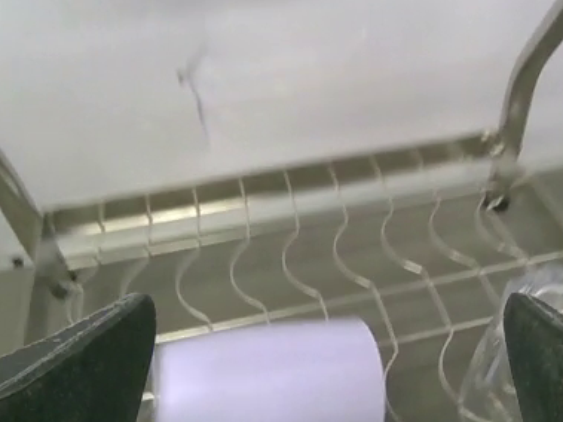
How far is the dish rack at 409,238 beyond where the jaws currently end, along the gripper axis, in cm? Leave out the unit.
24
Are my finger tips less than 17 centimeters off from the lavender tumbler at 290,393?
Yes.
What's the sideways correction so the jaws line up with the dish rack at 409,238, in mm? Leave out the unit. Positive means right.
61
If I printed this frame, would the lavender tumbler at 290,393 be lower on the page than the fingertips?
Yes.
